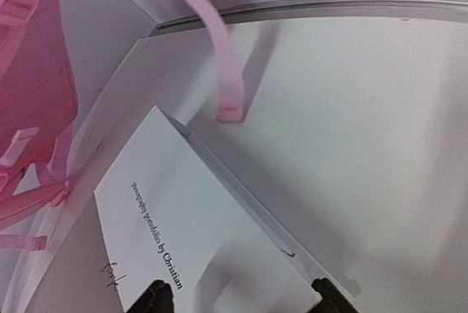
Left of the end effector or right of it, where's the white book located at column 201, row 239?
left
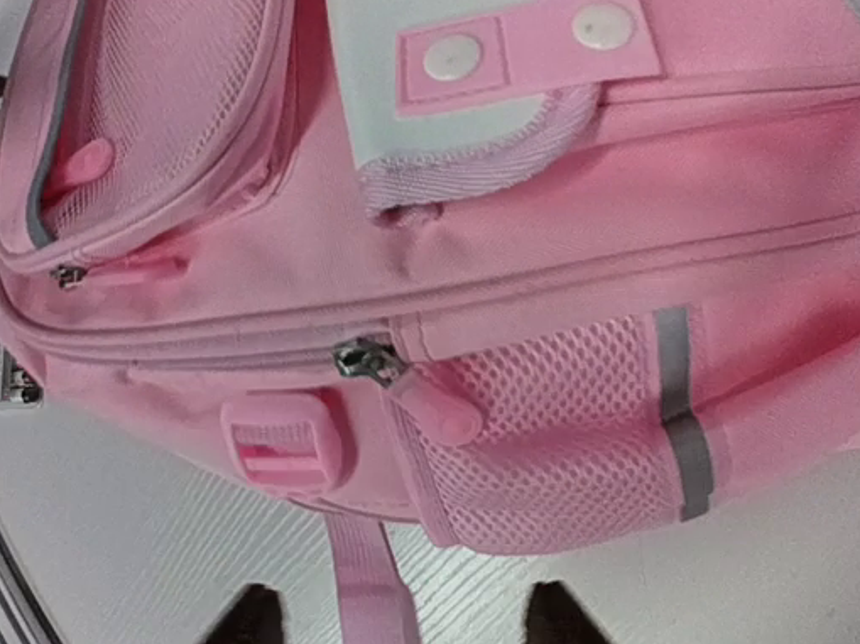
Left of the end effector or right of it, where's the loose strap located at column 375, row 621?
left
